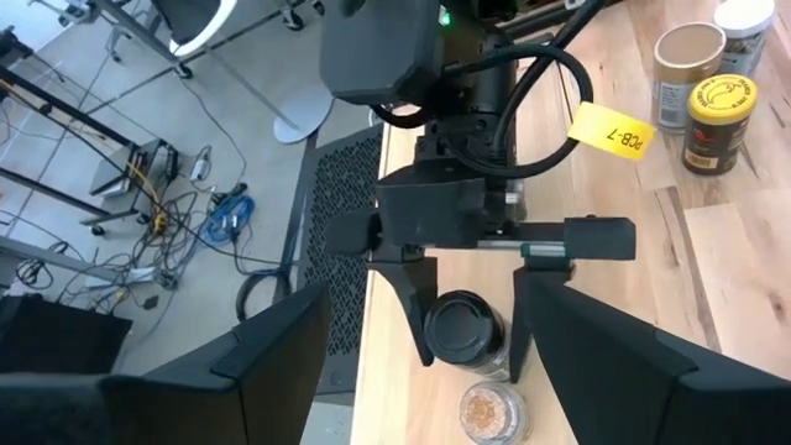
Robot self-check: advance 50cm in gripper direction; still short of the yellow-lidded jar at (723, 98)? Answer: No
I need to center on the yellow-lidded jar at (723, 98). Shift left or right? Reply in plain English. Answer: The lateral correction needed for the yellow-lidded jar at (723, 98) is to the right.
For alignment with the yellow-lidded jar at (723, 98), how much vertical motion in the tool frame does the gripper need? Reply in plain English. Answer: For the arm to point straight at the yellow-lidded jar at (723, 98), its up/down shift in the gripper's own frame is 4.2cm up.
